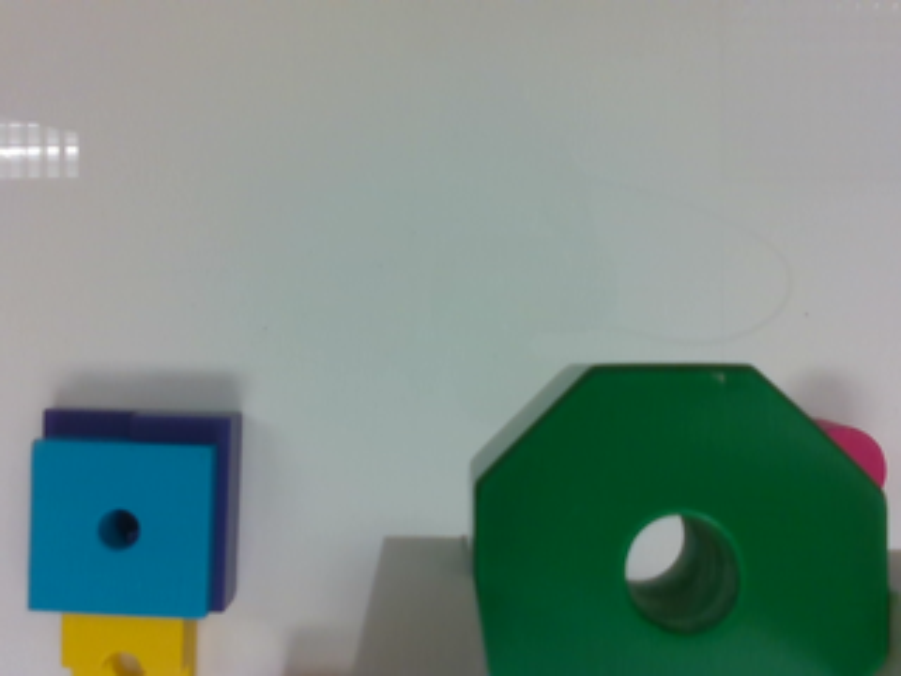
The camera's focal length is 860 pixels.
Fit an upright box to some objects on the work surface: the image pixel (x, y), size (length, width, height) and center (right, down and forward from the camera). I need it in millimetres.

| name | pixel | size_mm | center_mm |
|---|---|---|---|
| dark blue block | [223, 432] | [81, 78, 20] | [-127, 69, 358] |

